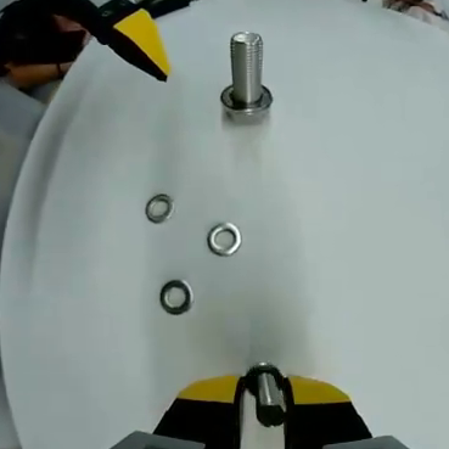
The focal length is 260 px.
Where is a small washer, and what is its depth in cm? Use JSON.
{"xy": [226, 228], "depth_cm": 14.6}
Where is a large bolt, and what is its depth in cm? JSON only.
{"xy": [246, 97], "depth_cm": 14.7}
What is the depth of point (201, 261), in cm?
14.2
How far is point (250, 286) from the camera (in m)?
0.139
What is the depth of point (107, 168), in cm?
16.0
